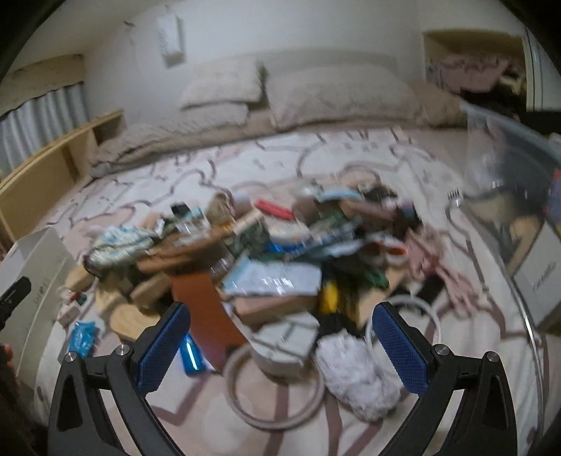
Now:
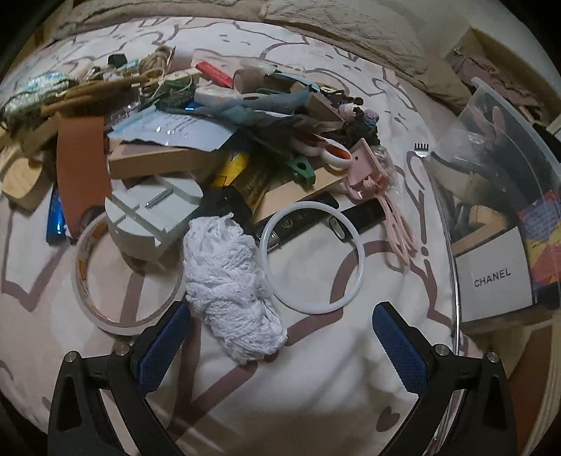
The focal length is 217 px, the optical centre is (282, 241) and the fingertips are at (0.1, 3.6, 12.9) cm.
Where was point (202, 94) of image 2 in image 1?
[278, 237]
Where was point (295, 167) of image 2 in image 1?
[371, 278]
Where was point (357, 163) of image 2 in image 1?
[412, 252]
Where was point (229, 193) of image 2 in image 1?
[336, 316]
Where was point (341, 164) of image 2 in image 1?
[401, 260]
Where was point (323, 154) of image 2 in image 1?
[386, 258]
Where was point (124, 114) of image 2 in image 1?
[221, 266]
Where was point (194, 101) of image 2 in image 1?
[271, 242]
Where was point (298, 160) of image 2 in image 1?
[371, 272]
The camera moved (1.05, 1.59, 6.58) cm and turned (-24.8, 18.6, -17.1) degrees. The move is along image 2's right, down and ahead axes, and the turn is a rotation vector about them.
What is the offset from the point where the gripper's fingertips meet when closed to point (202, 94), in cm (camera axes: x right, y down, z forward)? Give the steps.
Same point in image 1: (278, 237)
Lens distortion: too large to triangulate
Estimated depth ≈ 18.0 cm
Right of the camera ≈ -8.4 cm
Down from the camera ≈ -15.6 cm
Offset = (right, down, depth) - fingertips = (-8.4, -15.6, 18.0) - (0.1, 3.6, 12.9) = (-8.5, -19.2, 5.1) cm
Would the fingertips close on that exact spot? no
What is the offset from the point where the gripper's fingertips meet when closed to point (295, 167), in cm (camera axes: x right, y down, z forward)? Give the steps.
Same point in image 1: (371, 278)
Lens distortion: too large to triangulate
Estimated depth ≈ 16.5 cm
Right of the camera ≈ 1.1 cm
Down from the camera ≈ -5.9 cm
Offset = (right, down, depth) - fingertips = (1.1, -5.9, 16.5) - (0.1, 3.6, 12.9) = (1.0, -9.5, 3.6) cm
Would the fingertips close on that exact spot? no
